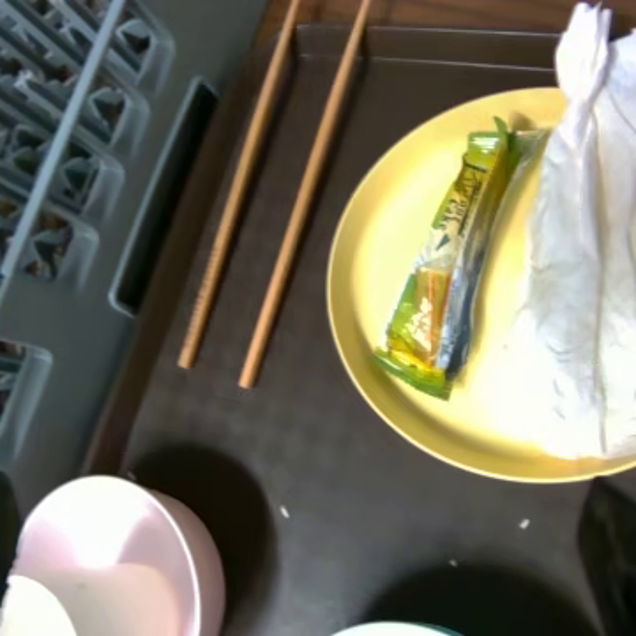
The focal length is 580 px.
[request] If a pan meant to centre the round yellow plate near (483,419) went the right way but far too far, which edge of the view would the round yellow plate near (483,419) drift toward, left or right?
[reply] Left.
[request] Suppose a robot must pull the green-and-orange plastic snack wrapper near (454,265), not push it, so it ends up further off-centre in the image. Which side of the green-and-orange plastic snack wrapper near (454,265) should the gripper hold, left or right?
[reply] Right.
